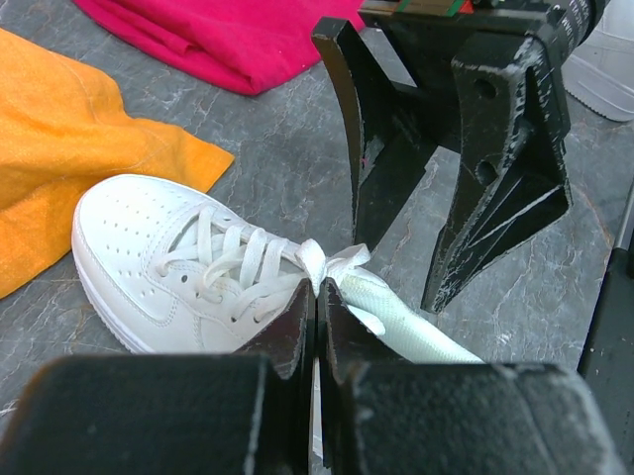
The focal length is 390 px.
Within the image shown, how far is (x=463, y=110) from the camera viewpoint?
0.426ft

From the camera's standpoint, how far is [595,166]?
1.349 ft

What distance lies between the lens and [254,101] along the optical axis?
358 millimetres

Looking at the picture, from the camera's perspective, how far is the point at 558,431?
30mm

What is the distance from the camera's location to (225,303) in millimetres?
184

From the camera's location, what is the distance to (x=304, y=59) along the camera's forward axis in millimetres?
385

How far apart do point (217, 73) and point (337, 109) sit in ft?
0.38

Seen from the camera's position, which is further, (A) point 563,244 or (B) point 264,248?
(A) point 563,244

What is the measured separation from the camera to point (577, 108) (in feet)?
1.48

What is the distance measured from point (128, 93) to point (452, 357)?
13.00 inches

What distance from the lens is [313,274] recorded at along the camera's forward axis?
0.17 metres

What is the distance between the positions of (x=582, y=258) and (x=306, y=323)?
0.35m

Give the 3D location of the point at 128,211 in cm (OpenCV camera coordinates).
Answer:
(-11.3, -1.6, 22.5)

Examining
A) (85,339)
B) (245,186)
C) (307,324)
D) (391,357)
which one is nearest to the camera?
(391,357)

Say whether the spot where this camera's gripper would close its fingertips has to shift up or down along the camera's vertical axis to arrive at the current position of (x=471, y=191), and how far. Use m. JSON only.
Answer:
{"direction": "up", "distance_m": 0.037}

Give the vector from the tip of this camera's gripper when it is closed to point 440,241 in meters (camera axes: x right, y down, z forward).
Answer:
(0.053, -0.017, 0.020)

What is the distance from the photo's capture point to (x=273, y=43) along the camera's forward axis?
37.5 centimetres

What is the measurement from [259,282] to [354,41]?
0.12 metres

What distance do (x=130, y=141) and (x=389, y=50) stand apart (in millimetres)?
303

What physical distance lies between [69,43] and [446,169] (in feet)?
1.19

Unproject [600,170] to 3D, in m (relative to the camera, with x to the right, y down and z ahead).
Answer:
(0.297, -0.073, 0.410)

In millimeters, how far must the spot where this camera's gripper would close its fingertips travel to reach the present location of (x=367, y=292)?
35

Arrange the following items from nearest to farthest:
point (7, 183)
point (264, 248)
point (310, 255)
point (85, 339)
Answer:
1. point (310, 255)
2. point (264, 248)
3. point (7, 183)
4. point (85, 339)

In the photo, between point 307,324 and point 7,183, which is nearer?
point 307,324

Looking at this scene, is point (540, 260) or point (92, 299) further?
point (540, 260)

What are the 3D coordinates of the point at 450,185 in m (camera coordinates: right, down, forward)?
(0.118, -0.049, 0.358)

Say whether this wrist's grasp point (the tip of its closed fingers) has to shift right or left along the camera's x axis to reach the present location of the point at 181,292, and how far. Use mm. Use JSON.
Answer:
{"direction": "left", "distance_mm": 71}
